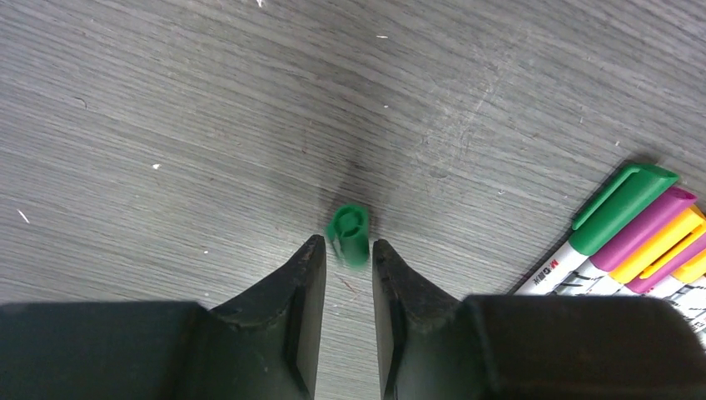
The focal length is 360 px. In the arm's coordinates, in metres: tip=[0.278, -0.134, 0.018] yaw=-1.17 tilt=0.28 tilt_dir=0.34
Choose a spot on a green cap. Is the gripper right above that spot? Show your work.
Green cap: at (643, 181)
Going straight down, the gripper lands at: (347, 245)
Gap right in the picture ~ 0.105 m
Gap up in the picture ~ 0.034 m
Picture right, in the arm's axes = (cos(yaw), sin(yaw)) = (cos(-1.17), sin(-1.17)) = (0.390, -0.921)
Picture up, in the arm's axes = (-sin(yaw), cos(yaw)) = (0.921, 0.390)
Move = gap right * picture right + gap up * picture up = 0.105 * (0.390, -0.921) + 0.034 * (0.921, 0.390) = (0.072, -0.083) m
Goal = tip + move = (0.278, -0.134) + (0.072, -0.083) = (0.350, -0.217) m
Distance to move = sqrt(0.072**2 + (-0.083)**2) = 0.110 m
Lined up (within 0.02 m)? 0.110 >= 0.02, so no
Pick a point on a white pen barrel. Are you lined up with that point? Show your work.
White pen barrel: at (567, 258)
Going straight down, the gripper lands at: (347, 245)
Gap right in the picture ~ 0.092 m
Gap up in the picture ~ -0.004 m
Picture right, in the arm's axes = (cos(yaw), sin(yaw)) = (cos(-1.17), sin(-1.17)) = (0.390, -0.921)
Picture up, in the arm's axes = (-sin(yaw), cos(yaw)) = (0.921, 0.390)
Move = gap right * picture right + gap up * picture up = 0.092 * (0.390, -0.921) + (-0.004) * (0.921, 0.390) = (0.032, -0.086) m
Goal = tip + move = (0.278, -0.134) + (0.032, -0.086) = (0.310, -0.220) m
Distance to move = sqrt(0.032**2 + (-0.086)**2) = 0.092 m
Lined up (within 0.02 m)? 0.092 >= 0.02, so no
